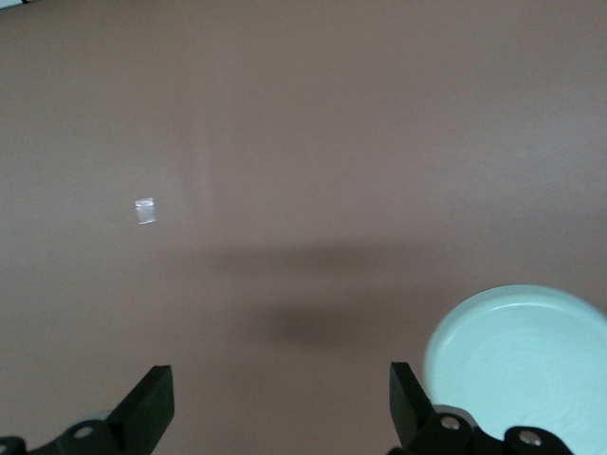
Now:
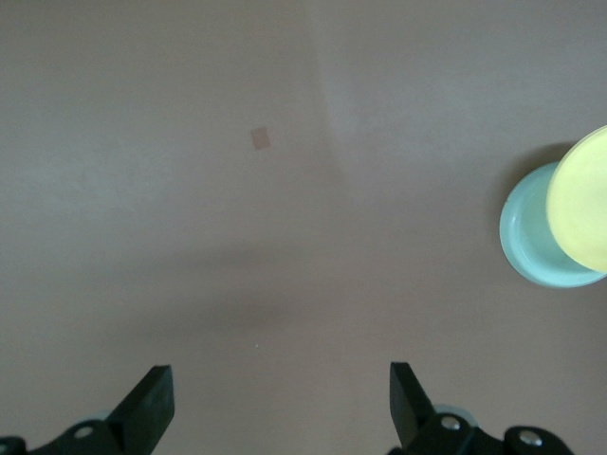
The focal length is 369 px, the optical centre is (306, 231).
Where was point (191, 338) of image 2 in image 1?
[62, 422]
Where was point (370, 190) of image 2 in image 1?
[256, 288]
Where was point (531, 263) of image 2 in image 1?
hidden
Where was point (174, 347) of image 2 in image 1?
[46, 428]
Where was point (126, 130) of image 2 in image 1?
[24, 187]
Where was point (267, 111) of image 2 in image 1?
[153, 181]
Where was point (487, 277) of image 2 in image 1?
hidden
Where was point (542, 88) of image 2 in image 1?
[489, 182]
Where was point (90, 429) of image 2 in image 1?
on the gripper
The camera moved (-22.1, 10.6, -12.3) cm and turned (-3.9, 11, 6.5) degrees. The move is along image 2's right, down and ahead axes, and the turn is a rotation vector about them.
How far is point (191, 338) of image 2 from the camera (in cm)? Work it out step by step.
Match in image 1: (62, 422)
Lens distortion: small
Without the rotation = (62, 422) rotated by (3.9, -11, -6.5) degrees = (-17, 451)
Disparity in x = -17 - 191 = -208 px
Pixels from centre = -17 - 306 = -323 px
Depth = (focal length * move right - pixels from centre * move ahead) / disparity = (369 * (-22.1) - (-323) * (-12.3)) / (-208) = (-8154.9 - 3972.9) / (-208) = -12127.8 / (-208) = 58.3 cm
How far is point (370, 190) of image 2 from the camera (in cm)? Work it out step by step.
Match in image 1: (256, 288)
Lens distortion: small
Without the rotation = (256, 288) rotated by (3.9, -11, -6.5) degrees = (188, 274)
Disparity in x = 188 - 370 = -182 px
Pixels from centre = 188 - 306 = -118 px
Depth = (focal length * move right - pixels from centre * move ahead) / disparity = (369 * (-22.1) - (-118) * (-12.3)) / (-182) = (-8154.9 - 1451.4) / (-182) = -9606.3 / (-182) = 52.8 cm
